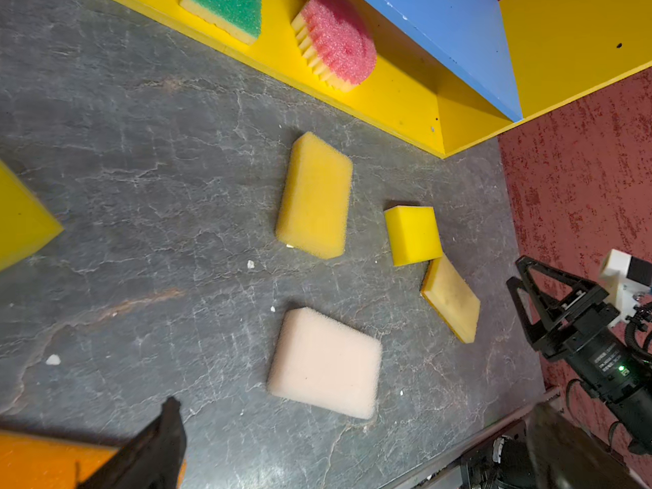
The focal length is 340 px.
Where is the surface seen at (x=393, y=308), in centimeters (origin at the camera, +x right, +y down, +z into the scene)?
(8.6, 7.4, 43.2)

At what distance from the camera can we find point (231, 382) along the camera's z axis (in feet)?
0.961

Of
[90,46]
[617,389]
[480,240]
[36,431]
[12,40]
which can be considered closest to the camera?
[36,431]

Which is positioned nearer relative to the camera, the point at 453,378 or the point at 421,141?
the point at 453,378

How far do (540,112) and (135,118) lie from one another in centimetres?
49.5

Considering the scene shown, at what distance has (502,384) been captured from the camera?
569mm

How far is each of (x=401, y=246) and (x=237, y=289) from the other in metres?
0.215

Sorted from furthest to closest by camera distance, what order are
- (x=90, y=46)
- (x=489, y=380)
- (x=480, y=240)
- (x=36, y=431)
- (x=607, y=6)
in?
(x=480, y=240) > (x=489, y=380) > (x=607, y=6) > (x=90, y=46) > (x=36, y=431)

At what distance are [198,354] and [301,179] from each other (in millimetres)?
171

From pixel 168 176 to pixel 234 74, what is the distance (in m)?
0.127

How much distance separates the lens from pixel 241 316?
309 millimetres

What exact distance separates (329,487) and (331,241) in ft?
0.699

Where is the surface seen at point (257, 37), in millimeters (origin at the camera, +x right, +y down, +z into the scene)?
(-66, -191, 341)

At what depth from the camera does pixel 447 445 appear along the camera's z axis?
44.8 centimetres

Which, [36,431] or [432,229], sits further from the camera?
[432,229]

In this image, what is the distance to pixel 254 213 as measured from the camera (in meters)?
0.336

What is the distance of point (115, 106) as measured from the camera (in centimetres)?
27.8

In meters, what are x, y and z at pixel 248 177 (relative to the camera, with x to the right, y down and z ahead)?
(-0.073, -0.061, 0.339)

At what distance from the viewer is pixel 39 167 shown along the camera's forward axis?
0.243 m

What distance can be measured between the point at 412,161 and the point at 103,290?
42.4cm

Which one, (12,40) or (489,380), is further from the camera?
(489,380)

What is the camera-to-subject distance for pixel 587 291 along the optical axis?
0.330m

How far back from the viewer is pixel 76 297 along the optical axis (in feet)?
0.794
